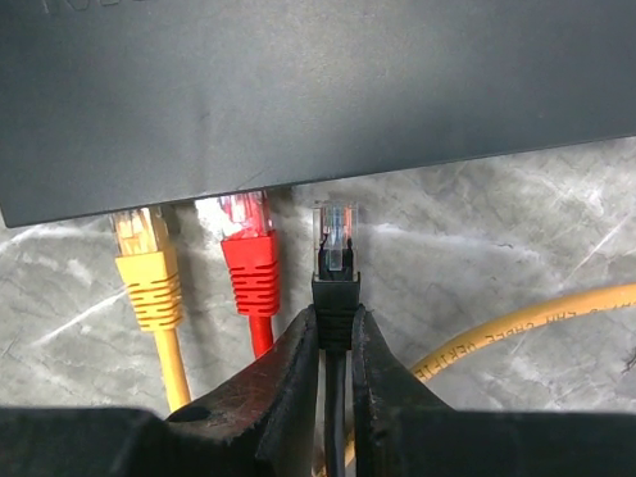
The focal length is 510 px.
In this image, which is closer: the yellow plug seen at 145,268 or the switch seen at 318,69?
the switch
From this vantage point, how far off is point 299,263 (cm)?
14.9 cm
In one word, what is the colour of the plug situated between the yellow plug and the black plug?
Red
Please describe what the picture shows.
A gripper holds a cable connector in front of a dark device on a grey marbled surface, with other coloured network cables nearby.
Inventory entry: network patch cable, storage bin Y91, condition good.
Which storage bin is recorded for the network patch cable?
Bin Y91
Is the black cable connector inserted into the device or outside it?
The black cable connector is outside the device.
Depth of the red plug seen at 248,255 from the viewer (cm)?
13.2 cm
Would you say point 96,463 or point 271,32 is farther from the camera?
point 271,32
